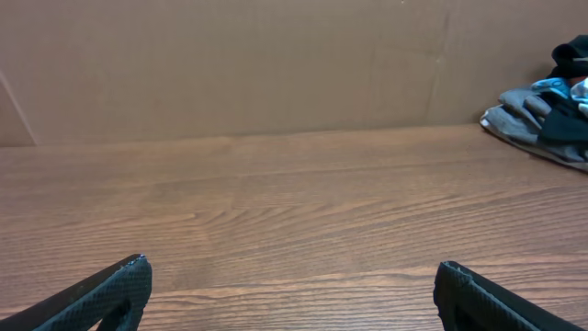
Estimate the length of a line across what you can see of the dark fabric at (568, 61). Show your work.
Real size ≈ 5.7 cm
Endpoints: (568, 43), (568, 77)
Size in pixels = 77 − 43 = 34 px
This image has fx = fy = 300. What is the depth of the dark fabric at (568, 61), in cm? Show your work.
Depth = focal length × real size / size in pixels = 300 × 5.7 / 34 = 50.3 cm
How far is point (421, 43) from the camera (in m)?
0.58
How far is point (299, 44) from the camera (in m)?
0.55
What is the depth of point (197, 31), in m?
0.52
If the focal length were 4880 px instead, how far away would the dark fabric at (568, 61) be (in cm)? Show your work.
Depth = focal length × real size / size in pixels = 4880 × 5.7 / 34 = 818.1 cm
